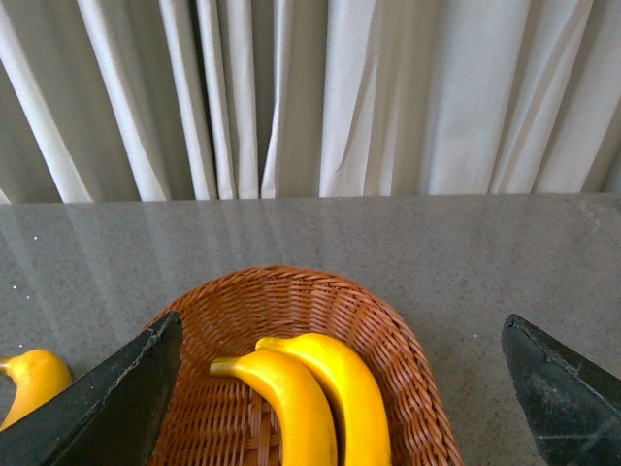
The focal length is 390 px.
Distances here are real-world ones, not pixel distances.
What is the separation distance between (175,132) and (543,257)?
58.0cm

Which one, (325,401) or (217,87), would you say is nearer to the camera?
(325,401)

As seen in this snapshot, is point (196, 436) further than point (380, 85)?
No

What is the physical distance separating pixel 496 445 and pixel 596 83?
1.701ft

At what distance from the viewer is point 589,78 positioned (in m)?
0.542

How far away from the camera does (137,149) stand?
2.010 ft

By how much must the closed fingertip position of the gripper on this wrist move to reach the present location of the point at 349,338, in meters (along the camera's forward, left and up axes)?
(0.267, -0.029, -0.073)

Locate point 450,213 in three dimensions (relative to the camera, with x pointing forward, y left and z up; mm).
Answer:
(608, -220, 39)

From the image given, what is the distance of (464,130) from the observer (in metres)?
0.589

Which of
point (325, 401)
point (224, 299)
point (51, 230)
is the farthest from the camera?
point (51, 230)

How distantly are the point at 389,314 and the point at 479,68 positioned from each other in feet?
1.294

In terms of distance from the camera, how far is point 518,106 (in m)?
0.564

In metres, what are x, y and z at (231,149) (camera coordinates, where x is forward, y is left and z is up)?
(0.622, 0.128, 0.141)

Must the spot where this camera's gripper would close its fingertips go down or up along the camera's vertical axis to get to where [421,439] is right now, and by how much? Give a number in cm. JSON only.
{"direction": "down", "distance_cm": 11.5}

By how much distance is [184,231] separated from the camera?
58.1 centimetres

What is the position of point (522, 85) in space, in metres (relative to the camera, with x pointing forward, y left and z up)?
(0.548, -0.303, 0.217)

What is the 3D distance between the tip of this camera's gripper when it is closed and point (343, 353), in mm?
229

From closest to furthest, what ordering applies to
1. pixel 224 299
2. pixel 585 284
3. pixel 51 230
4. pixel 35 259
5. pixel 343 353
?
pixel 343 353 < pixel 224 299 < pixel 585 284 < pixel 35 259 < pixel 51 230

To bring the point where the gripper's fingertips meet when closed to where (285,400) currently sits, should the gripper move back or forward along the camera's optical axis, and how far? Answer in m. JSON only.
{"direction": "forward", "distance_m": 0.180}

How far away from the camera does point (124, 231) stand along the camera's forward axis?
1.910 feet

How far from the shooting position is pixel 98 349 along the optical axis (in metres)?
0.396

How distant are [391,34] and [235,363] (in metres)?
0.451

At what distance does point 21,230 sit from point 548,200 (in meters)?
0.842

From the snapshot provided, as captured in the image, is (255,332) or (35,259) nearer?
(255,332)

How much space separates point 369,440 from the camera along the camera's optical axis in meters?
0.255

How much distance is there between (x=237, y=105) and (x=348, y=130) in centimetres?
17.0

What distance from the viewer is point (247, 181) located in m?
0.647
